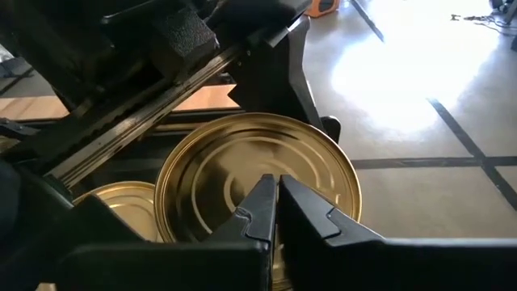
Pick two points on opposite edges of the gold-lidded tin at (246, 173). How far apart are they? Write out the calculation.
Physical span ~ 9.0 cm
Opposite edges: (156, 185), (348, 160)
Apparent span = sqrt((348 - 156)**2 + (185 - 160)**2) = 194 px
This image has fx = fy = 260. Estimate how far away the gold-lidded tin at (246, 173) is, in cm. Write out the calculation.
Distance from the camera = focal length * physical span / apparent span = 260 * 9.0 / 194 = 12.1 cm
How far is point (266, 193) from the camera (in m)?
0.085
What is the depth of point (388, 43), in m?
2.511
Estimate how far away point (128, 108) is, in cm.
9.5
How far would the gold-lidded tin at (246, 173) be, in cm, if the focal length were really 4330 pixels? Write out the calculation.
Distance from the camera = focal length * physical span / apparent span = 4330 * 9.0 / 194 = 200.9 cm
